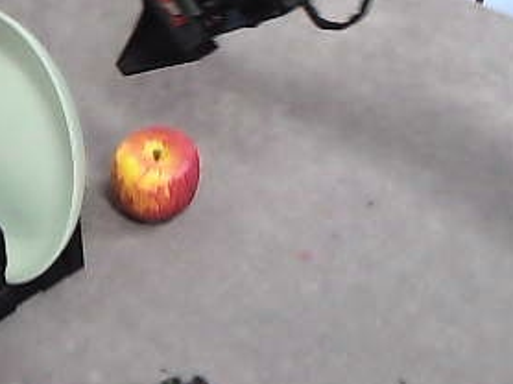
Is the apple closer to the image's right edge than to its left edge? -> no
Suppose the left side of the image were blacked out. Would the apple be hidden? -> yes
